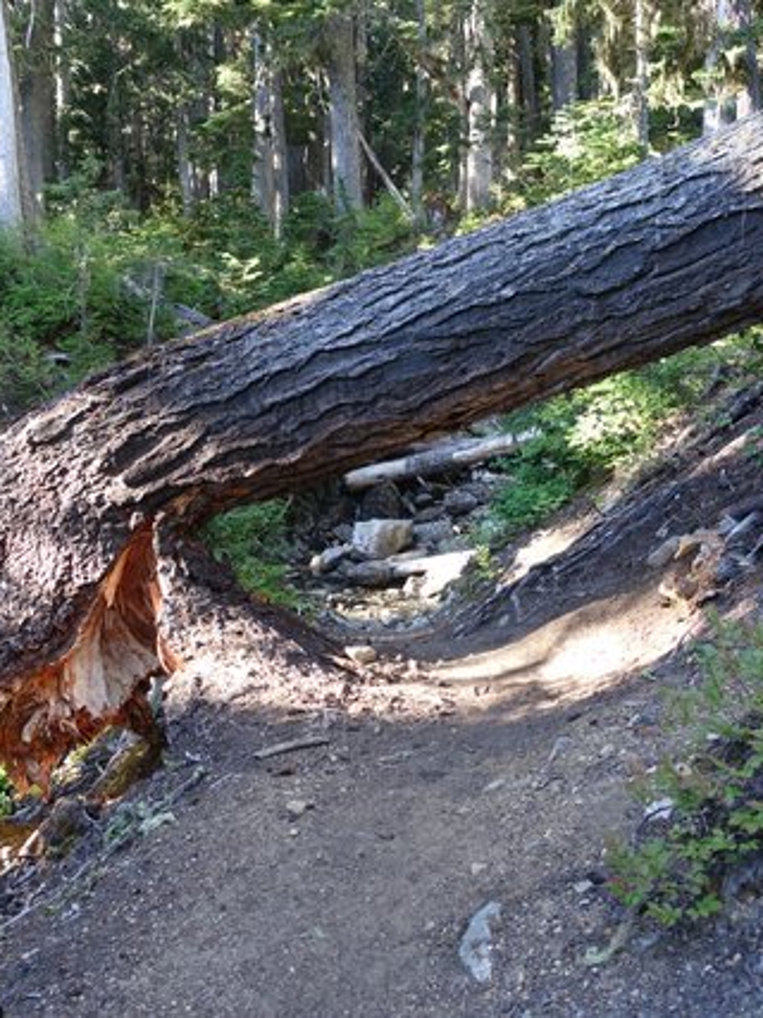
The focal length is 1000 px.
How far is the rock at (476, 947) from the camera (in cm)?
299.0
